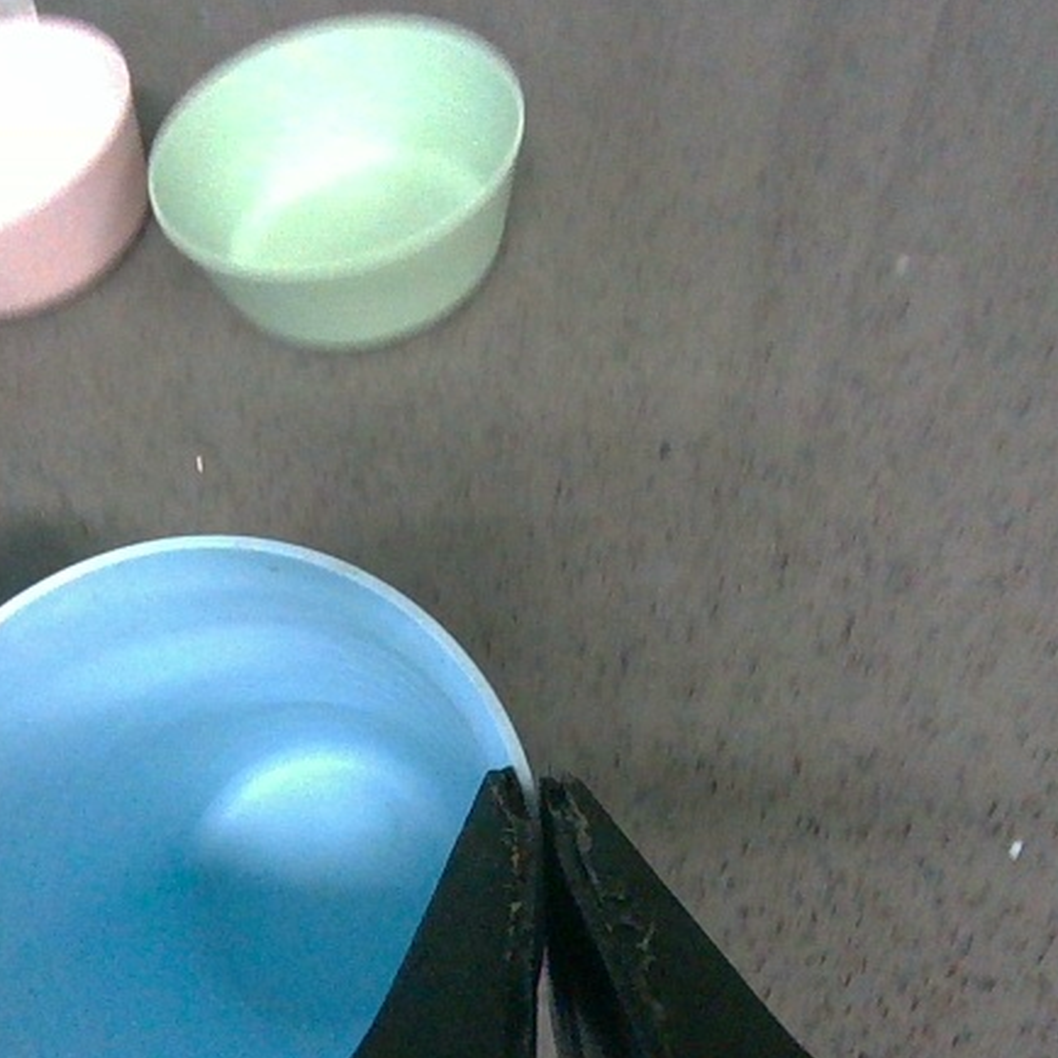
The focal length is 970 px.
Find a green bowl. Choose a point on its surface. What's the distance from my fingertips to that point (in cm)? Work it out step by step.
Where the fingertips would meet: pixel (494, 794), depth ≈ 10.0 cm
Green bowl: pixel (332, 174), depth ≈ 36.0 cm
Forward = object depth - fingertip depth = 36.0 - 10.0 = 26.0 cm
Right of the fingertips ≈ -4.0 cm
Down from the fingertips ≈ -17.2 cm
Distance = √(forward² + right² + down²) = √(26.0² + (-4.0)² + (-17.2)²) = 31.4 cm
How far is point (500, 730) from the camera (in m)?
0.098
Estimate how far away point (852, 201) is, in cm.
31.7
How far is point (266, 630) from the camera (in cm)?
13.4
